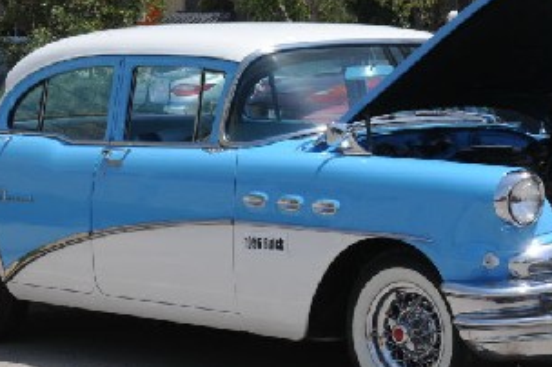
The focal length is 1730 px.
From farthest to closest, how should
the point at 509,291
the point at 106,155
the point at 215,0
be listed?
1. the point at 215,0
2. the point at 106,155
3. the point at 509,291

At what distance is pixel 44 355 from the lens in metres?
9.53

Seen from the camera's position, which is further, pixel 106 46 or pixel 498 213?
pixel 106 46

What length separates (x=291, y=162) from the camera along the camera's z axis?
806 cm

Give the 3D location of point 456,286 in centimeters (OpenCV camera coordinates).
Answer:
(76, 43, 734)

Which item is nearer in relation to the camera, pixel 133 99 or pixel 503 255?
pixel 503 255

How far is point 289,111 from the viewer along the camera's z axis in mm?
8471

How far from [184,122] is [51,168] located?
2.90 feet

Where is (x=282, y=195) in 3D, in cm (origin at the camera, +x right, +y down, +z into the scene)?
(3, 5, 800)

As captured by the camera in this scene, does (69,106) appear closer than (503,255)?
No

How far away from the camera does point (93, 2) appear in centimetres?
2413

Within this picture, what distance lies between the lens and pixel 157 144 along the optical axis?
8.77 metres

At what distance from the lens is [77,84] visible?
9.43 metres

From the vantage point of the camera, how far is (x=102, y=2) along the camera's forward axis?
24.4 m

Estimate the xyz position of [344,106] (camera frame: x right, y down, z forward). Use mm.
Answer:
(338, -383, 8611)

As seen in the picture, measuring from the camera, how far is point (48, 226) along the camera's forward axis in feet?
30.0

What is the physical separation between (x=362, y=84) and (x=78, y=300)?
1.88 metres

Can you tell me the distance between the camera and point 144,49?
29.7 feet

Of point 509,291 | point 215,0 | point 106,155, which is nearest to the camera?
point 509,291

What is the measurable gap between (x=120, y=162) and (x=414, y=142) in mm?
1504

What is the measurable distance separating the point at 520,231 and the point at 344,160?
3.27 ft

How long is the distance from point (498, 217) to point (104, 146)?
8.37 ft

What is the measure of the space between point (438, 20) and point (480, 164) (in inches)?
1467
